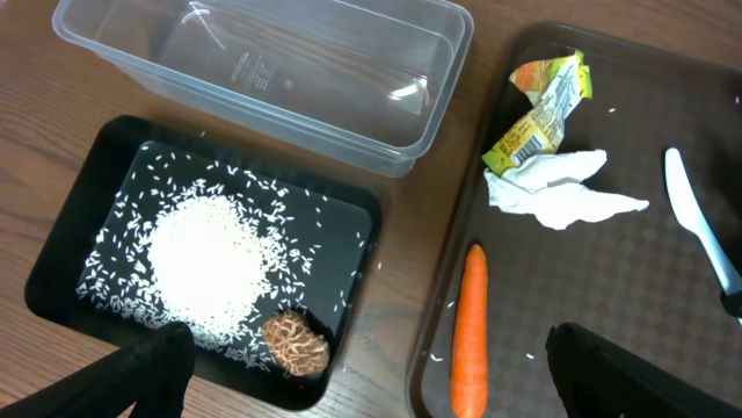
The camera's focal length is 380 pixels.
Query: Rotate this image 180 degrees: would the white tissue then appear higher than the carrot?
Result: No
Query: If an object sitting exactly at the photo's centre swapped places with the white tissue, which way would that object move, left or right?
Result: Right
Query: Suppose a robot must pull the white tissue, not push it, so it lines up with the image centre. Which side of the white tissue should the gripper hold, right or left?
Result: Left
